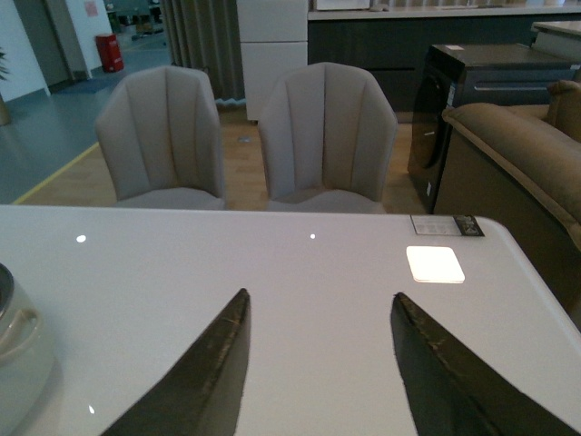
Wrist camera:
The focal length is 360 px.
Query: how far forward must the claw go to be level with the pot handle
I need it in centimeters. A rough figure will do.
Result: About 18 cm.
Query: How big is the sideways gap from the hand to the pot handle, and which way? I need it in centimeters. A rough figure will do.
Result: 30 cm to the left.
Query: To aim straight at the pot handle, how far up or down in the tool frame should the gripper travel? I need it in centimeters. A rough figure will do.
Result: 23 cm down.
